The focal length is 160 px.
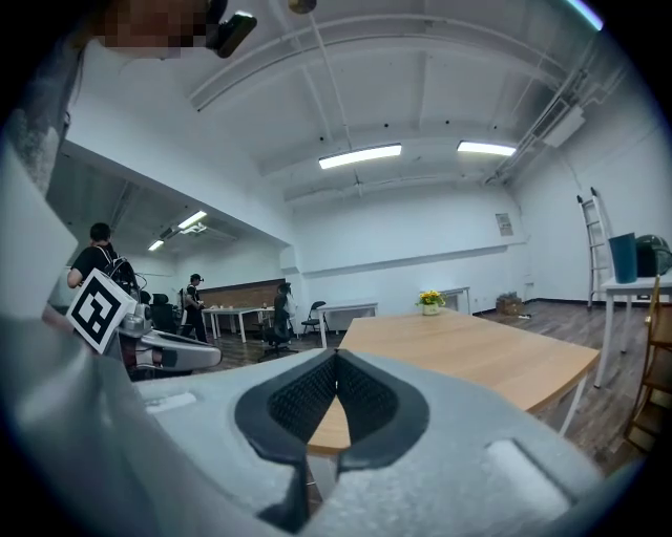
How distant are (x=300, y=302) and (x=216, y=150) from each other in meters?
3.120

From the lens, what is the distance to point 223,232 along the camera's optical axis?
3.890 metres

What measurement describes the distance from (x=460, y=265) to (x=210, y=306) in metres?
6.757

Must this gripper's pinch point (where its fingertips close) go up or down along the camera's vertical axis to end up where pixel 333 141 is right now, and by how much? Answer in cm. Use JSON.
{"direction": "up", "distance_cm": 212.0}

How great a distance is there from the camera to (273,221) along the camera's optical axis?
2.838 metres

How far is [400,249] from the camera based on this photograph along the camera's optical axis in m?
3.142

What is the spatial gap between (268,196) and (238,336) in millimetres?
3419

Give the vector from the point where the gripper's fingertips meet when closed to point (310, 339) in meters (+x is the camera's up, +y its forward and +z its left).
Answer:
(-1.385, 2.996, 0.595)

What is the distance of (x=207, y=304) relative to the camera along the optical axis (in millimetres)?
4045

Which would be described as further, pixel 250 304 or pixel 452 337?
pixel 250 304

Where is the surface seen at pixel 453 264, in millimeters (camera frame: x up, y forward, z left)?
(117, 2942, -2421)

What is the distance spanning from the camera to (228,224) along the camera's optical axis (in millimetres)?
3832

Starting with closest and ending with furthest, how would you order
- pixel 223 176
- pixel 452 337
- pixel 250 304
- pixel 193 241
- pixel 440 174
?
pixel 452 337 < pixel 223 176 < pixel 440 174 < pixel 250 304 < pixel 193 241

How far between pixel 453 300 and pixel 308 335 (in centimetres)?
322.2

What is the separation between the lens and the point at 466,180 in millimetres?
2867

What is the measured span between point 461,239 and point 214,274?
6.547 metres

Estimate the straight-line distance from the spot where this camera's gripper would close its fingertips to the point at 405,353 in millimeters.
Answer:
555

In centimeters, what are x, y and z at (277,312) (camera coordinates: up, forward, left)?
(-58.6, 209.2, 86.2)

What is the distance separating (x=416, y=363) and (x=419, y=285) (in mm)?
2994

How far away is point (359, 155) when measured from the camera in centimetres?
191.2

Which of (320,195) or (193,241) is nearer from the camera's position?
(320,195)

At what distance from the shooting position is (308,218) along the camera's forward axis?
3.584 meters

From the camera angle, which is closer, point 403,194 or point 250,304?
point 403,194

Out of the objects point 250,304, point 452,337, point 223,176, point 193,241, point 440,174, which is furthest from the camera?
point 193,241

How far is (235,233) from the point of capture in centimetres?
402.4

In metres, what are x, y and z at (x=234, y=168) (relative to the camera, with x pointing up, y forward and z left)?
(1.520, 1.856, 1.554)

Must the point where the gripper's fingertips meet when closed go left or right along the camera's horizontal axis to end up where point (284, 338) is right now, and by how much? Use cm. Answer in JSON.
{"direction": "left", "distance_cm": 77.3}
